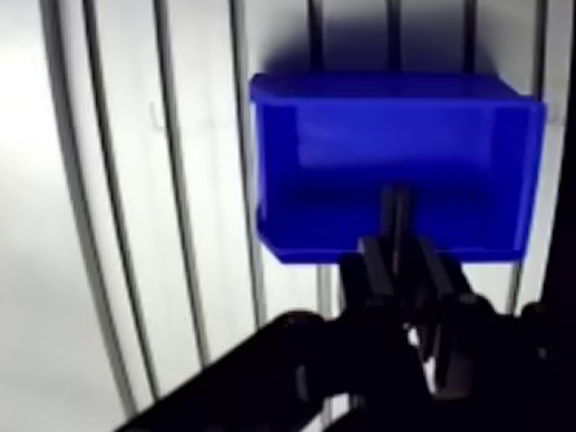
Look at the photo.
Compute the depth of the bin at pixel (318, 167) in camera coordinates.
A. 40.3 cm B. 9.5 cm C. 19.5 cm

A. 40.3 cm

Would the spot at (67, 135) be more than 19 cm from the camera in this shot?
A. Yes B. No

A. Yes

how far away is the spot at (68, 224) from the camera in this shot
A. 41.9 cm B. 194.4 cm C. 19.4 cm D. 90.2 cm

A. 41.9 cm

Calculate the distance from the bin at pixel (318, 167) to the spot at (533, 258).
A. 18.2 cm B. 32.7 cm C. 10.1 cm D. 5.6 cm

A. 18.2 cm

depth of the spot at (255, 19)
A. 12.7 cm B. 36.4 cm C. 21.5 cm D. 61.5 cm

B. 36.4 cm

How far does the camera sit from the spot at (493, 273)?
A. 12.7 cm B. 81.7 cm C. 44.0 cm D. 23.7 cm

C. 44.0 cm

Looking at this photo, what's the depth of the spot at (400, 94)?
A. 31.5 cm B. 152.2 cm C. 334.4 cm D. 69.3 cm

A. 31.5 cm

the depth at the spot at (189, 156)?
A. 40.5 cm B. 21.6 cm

A. 40.5 cm

